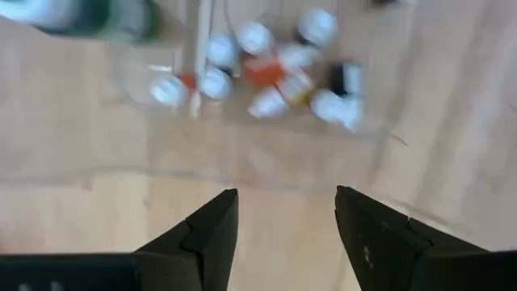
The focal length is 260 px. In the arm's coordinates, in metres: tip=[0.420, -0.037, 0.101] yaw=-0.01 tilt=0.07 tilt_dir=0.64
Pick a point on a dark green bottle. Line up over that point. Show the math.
Dark green bottle: pixel (90, 17)
Spot straight below the gripper: (267, 132)
Error right in the image: about -0.090 m
Error up in the image: about 0.074 m
Image right, in the arm's axes = (cos(yaw), sin(yaw)) = (cos(-0.01), sin(-0.01)) = (1.000, -0.010)
Image up, in the arm's axes = (-sin(yaw), cos(yaw)) = (0.010, 1.000)
Move = error right * image right + error up * image up = -0.090 * (1.000, -0.010) + 0.074 * (0.010, 1.000) = (-0.089, 0.075) m
New position = tip + move = (0.420, -0.037) + (-0.089, 0.075) = (0.331, 0.038) m
Distance to move = sqrt((-0.089)^2 + 0.075^2) = 0.116 m
Lined up before moving (within 0.02 m)? 0.116 >= 0.02, so no
